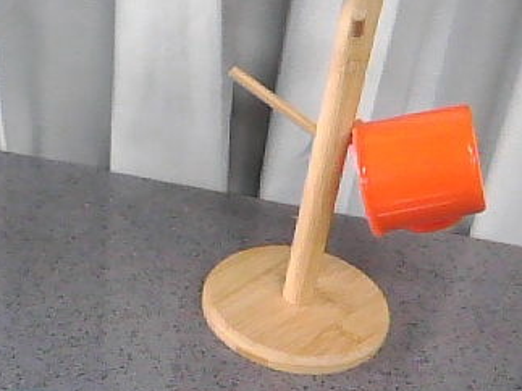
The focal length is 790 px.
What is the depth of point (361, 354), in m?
0.52
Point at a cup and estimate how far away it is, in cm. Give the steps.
Pixel: (420, 183)
Opposite edges: (361, 181), (479, 162)
Apparent span = sqrt((479 - 361)^2 + (181 - 162)^2) = 120 px
True span ≈ 6.8 cm
Distance = focal length * true span / apparent span = 790 * 6.8 / 120 = 44.8 cm
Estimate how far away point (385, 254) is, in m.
0.64
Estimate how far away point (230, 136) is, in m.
0.67
